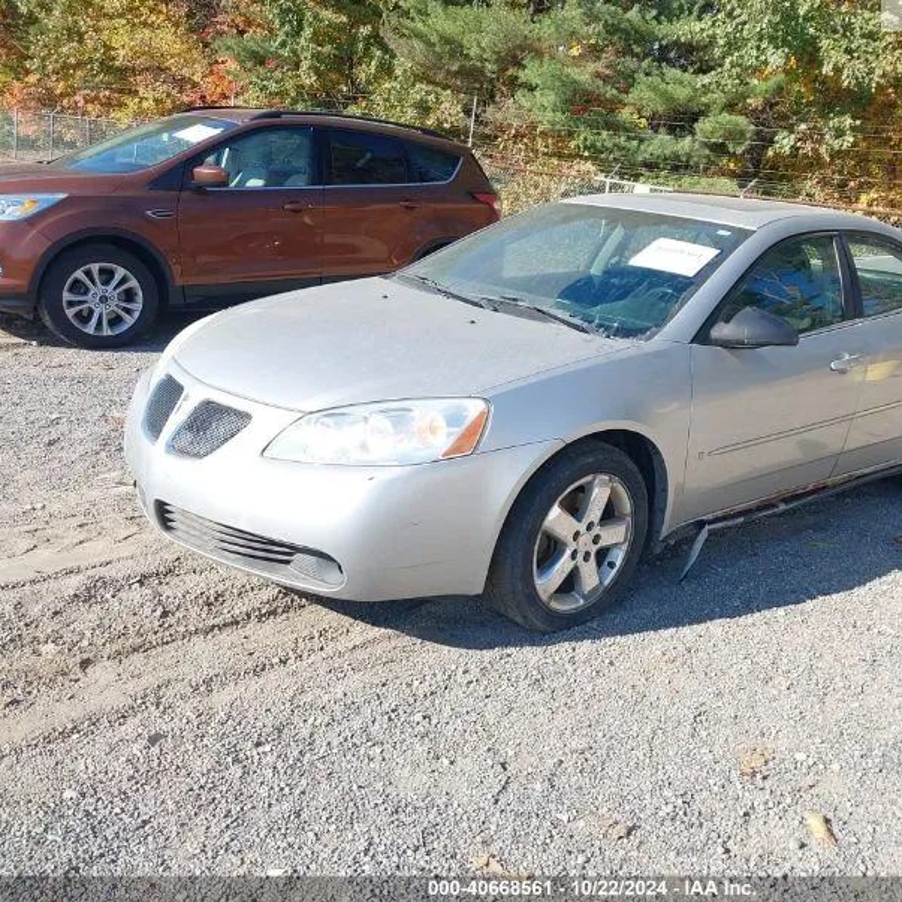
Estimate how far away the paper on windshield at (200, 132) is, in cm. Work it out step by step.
Edge pixels: (172, 134), (223, 127)
Physical size ≈ 37.8 cm
Size in pixels = √((223 − 172)² + (134 − 127)²) = 51 px
Focal length ≈ 1100 px
Depth = focal length × physical size ÷ size in pixels = 1100 × 37.8 ÷ 51 = 815.3 cm
